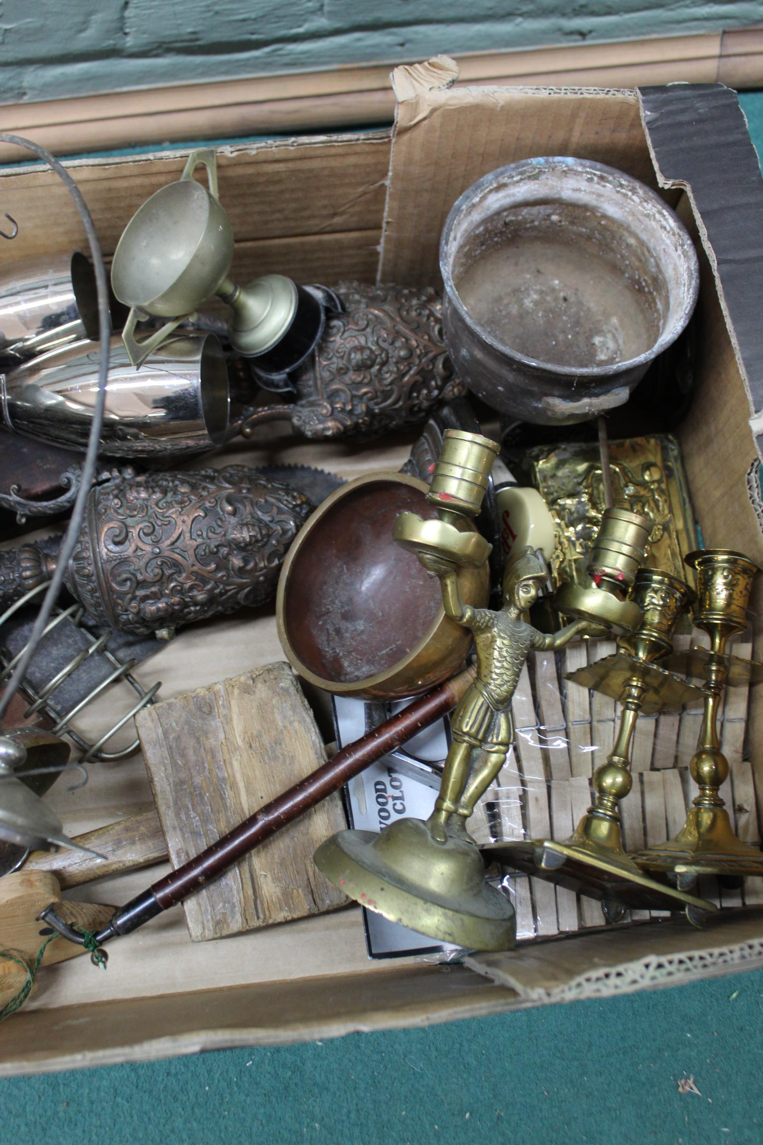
distance camera to the copper bowl at <370, 597> (centimeters) = 63.4
the brass knight figure at <479, 727> distance from lens (centimeters) = 51.7
the wooden handled tool at <277, 813> distance to camera (centimeters) = 57.1
d(the brass knight figure at <479, 727>, the wooden handled tool at <277, 813>) (centimeters) = 12.3
camera-to-piece of weathered wood at <236, 782> distance (centimeters) = 60.6
the tarnished pewter bowl at <563, 287> camera depth (centimeters) = 64.9
